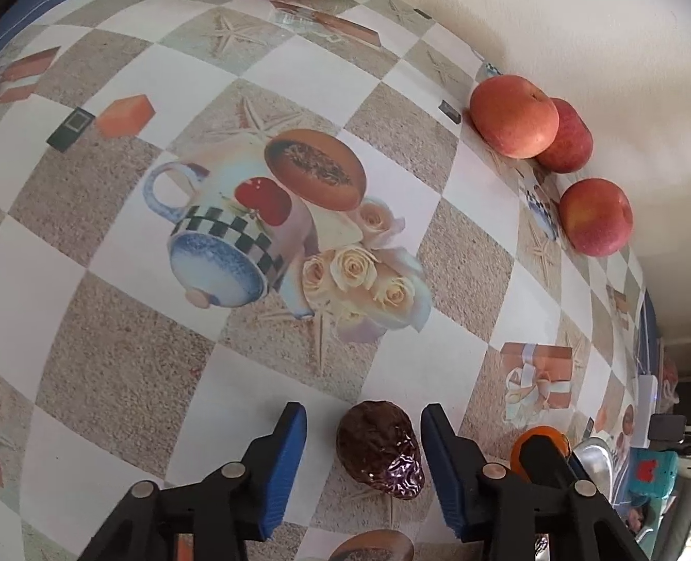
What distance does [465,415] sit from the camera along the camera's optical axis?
148 millimetres

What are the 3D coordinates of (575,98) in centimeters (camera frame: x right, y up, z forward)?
(24.8, 21.9, 24.3)

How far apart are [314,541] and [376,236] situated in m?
0.142

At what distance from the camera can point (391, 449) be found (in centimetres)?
9.9

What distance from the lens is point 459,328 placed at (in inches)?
6.14

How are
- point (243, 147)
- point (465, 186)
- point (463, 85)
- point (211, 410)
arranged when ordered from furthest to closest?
point (463, 85)
point (465, 186)
point (243, 147)
point (211, 410)

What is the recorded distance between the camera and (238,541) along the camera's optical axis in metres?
0.045

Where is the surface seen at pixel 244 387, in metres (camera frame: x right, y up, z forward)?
(-0.039, -0.039, 0.110)

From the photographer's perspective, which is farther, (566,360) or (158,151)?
(566,360)

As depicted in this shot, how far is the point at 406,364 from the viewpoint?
140 mm

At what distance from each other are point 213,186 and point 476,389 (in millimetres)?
163

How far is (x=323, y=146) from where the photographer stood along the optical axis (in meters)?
0.144

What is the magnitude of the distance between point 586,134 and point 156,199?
322 millimetres

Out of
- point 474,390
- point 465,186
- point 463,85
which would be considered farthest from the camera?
point 463,85

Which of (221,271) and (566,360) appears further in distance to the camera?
(566,360)

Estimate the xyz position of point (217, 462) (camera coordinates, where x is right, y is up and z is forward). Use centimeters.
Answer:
(-5.0, -6.6, 9.8)

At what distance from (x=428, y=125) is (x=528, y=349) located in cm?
15.5

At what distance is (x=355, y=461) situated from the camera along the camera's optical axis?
4.01 inches

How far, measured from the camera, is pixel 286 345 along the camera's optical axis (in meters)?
0.121

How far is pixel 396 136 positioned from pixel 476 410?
158 millimetres

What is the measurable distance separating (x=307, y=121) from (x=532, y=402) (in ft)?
0.701

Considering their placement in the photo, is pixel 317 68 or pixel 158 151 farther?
pixel 317 68

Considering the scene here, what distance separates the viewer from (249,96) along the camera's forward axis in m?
0.134
